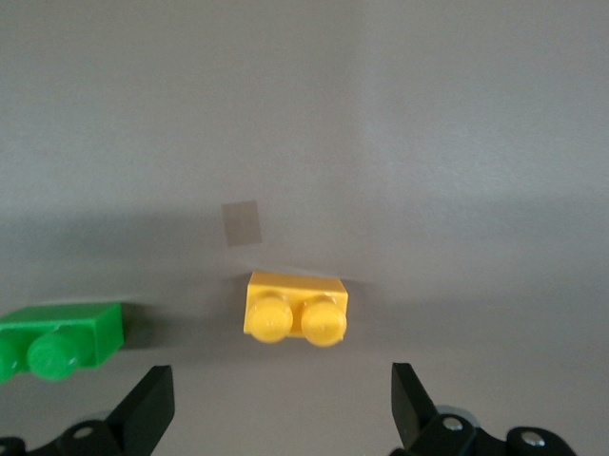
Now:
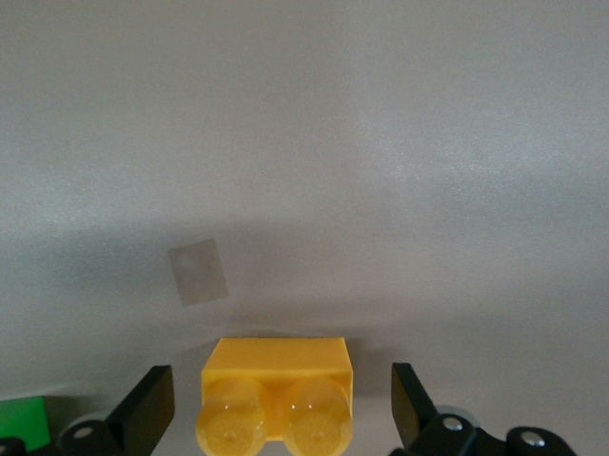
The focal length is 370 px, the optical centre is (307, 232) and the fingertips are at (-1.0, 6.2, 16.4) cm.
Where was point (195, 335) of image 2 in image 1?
[235, 269]
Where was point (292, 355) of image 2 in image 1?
[306, 284]
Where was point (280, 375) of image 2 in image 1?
[299, 293]
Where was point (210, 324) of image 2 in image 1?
[247, 261]
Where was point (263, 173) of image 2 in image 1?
[295, 157]
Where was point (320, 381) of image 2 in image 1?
[324, 298]
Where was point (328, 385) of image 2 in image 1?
[330, 301]
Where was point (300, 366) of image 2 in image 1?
[312, 289]
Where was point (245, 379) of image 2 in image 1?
[276, 293]
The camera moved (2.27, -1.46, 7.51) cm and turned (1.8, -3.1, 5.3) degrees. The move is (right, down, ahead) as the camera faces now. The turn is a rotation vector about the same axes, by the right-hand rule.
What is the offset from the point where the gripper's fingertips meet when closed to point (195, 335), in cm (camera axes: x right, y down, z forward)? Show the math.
Same point in image 1: (235, 269)
Lens distortion: small
With the camera's turn undone = (235, 269) rotated by (-1.8, 3.1, -5.3) degrees = (260, 286)
Shift in x = 260 - 195 = 65 px
Pixels from centre = 260 - 307 = -47 px
Depth = (focal length · move right - pixels from centre · move ahead) / shift = (370 · 2.27 - (-47) · 7.51) / 65 = (839.9 - (-352.97)) / 65 = 1192.87 / 65 = 18.4 cm
Right of the camera = (x - centre x) · depth / focal length = (195 - 307) · 18.4 / 370 = -5.6 cm
Down from the camera = (y - centre y) · depth / focal length = (335 - 232) · 18.4 / 370 = 5.1 cm
From the fingertips = (right, down, depth) - fingertips = (-5.6, 5.1, 18.4) - (-1.0, 6.2, 16.4) = (-4.6, -1.1, 2.0) cm
Between the fingers? no
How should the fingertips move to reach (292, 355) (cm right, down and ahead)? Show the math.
Same point in image 1: (306, 284)
Lens distortion: small
With the camera's turn undone = (306, 284) rotated by (-1.8, 3.1, -5.3) degrees = (331, 295)
Shift in y = 295 - 355 = -60 px
Pixels from centre = 295 - 232 = 63 px
Depth = (focal length · move down - pixels from centre · move ahead) / shift = (370 · (-1.46) - 63 · 7.51) / (-60) = (-540.2 - 473.13) / (-60) = -1013.33 / (-60) = 16.9 cm
Right of the camera = (x - centre x) · depth / focal length = (292 - 307) · 16.9 / 370 = -0.7 cm
Down from the camera = (y - centre y) · depth / focal length = (355 - 232) · 16.9 / 370 = 5.6 cm
From the fingertips = (right, down, depth) - fingertips = (-0.7, 5.6, 16.9) - (-1.0, 6.2, 16.4) = (0.3, -0.6, 0.5) cm
Between the fingers? yes
